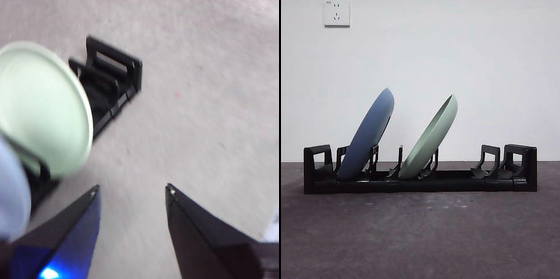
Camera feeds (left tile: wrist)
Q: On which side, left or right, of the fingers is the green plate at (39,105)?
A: Left, no doubt.
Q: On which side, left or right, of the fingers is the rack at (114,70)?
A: Left, no doubt.
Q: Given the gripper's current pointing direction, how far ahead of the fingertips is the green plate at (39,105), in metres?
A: About 0.277 metres.
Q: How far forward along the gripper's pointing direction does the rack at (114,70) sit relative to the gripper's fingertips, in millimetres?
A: 389 millimetres along the approach axis.
